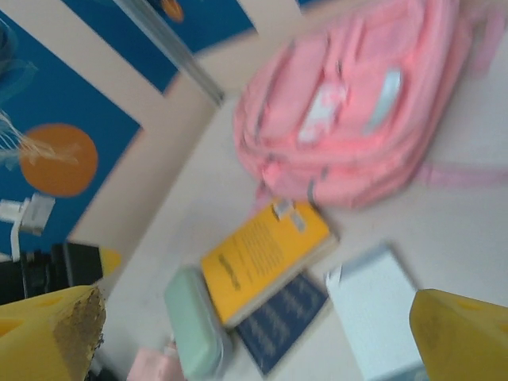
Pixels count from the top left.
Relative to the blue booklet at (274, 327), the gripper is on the left.
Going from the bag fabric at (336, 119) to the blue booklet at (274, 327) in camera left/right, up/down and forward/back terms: 0.099 m left, 0.291 m down and 0.063 m back.
